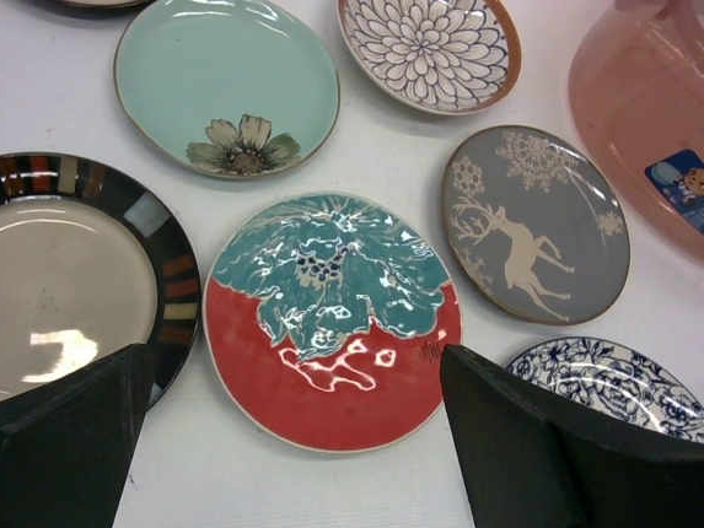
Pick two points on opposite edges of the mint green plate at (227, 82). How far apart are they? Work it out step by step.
Physical span ~ 19.3 cm
Opposite edges: (117, 89), (338, 89)
Span in the image = 338 - 117 = 221 px
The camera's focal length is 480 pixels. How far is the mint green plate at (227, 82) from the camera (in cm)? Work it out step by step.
Depth = focal length * physical span / span in the image = 480 * 19.3 / 221 = 41.9 cm
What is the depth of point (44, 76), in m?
0.39
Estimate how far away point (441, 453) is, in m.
0.39
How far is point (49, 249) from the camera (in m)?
0.36
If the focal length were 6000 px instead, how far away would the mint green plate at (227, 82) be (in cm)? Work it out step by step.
Depth = focal length * physical span / span in the image = 6000 * 19.3 / 221 = 524.0 cm
